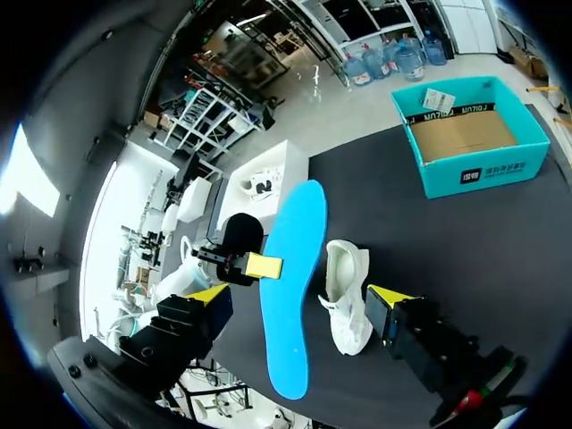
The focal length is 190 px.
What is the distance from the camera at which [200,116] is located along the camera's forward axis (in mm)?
2834

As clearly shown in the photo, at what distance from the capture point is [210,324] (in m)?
0.07

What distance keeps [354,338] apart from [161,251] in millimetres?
3624

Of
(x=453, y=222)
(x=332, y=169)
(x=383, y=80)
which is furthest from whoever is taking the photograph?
(x=383, y=80)

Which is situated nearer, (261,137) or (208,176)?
(261,137)

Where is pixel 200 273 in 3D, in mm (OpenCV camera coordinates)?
(-201, 110, 334)

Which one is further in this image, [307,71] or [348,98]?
[307,71]

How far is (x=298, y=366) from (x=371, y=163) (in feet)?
1.90

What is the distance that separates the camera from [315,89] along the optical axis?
2577mm

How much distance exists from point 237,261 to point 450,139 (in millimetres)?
629

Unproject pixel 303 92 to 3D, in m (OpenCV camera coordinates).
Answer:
(0.070, -2.271, 2.791)

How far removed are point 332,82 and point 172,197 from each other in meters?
3.56

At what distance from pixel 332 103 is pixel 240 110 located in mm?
1754

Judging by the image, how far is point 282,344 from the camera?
16.3cm

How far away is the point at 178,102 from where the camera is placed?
2.42 metres

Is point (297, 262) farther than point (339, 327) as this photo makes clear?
No

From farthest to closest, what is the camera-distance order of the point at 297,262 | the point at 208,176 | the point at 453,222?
the point at 208,176 → the point at 453,222 → the point at 297,262

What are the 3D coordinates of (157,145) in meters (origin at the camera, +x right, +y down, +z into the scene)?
(-3.582, -1.889, 3.463)

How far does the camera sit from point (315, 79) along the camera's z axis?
8.944ft

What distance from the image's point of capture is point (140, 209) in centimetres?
311.2

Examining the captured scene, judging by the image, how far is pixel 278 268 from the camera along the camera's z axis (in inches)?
7.43

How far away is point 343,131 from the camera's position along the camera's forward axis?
5.967 feet

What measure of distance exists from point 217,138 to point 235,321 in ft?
13.82
